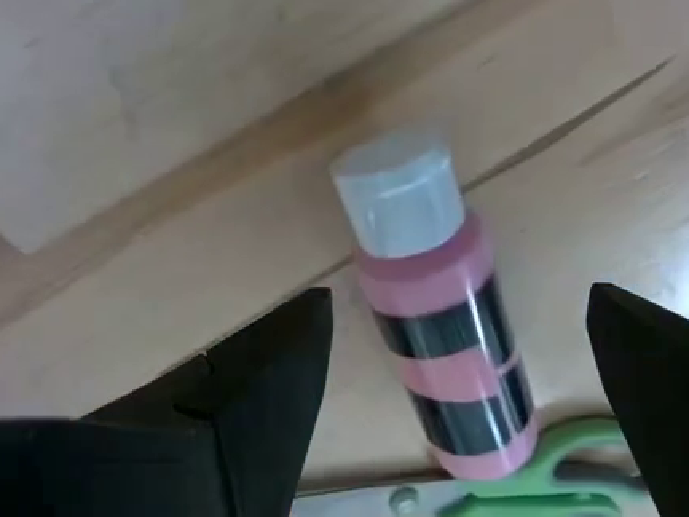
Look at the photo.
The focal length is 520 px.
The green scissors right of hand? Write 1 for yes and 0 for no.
1
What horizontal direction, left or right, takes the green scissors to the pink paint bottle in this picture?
Left
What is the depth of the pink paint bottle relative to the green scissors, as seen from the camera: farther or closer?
Closer
